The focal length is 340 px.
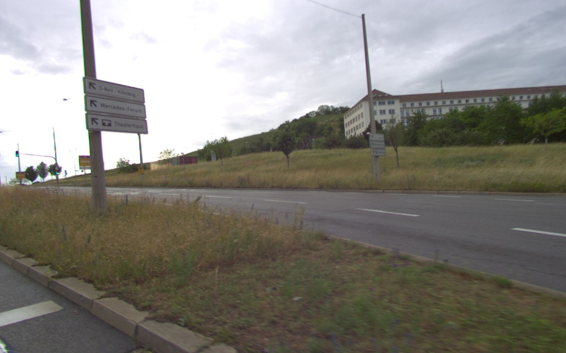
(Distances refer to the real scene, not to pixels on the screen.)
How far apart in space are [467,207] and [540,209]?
1966 mm

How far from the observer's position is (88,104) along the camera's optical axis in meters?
10.1

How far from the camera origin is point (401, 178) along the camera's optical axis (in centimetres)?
2226

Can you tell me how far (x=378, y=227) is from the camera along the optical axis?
331 inches

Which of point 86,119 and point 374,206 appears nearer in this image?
point 86,119

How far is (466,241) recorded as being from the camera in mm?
6610

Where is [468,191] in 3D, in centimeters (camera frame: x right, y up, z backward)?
(959, -76, -1799)

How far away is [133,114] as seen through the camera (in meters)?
11.2

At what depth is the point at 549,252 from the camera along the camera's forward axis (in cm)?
562

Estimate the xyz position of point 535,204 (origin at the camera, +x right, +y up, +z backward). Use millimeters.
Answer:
(8654, -935, -11980)

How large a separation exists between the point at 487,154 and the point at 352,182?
18.2 m

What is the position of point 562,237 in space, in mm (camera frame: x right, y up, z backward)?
(5195, -1107, -6506)

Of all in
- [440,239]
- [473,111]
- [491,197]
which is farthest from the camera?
[473,111]

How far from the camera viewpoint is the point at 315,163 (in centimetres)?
4687

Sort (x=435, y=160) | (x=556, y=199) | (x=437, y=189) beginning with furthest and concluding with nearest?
(x=435, y=160) > (x=437, y=189) > (x=556, y=199)

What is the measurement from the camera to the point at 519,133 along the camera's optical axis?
203ft

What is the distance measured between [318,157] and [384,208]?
132ft

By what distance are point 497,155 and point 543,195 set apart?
20326 mm

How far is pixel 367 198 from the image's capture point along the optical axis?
1554 cm

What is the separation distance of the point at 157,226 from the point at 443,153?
1672 inches

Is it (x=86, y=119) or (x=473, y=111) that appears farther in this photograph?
(x=473, y=111)

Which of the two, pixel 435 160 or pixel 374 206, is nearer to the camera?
pixel 374 206

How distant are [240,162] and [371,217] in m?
47.5
